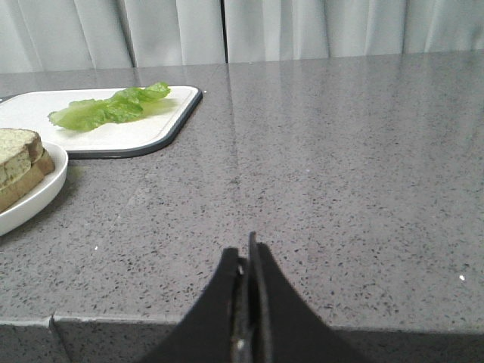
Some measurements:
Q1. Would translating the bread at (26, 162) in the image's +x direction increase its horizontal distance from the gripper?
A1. Nope.

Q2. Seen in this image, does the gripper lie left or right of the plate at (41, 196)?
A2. Right.

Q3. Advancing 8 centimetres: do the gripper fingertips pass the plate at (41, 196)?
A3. Nope.

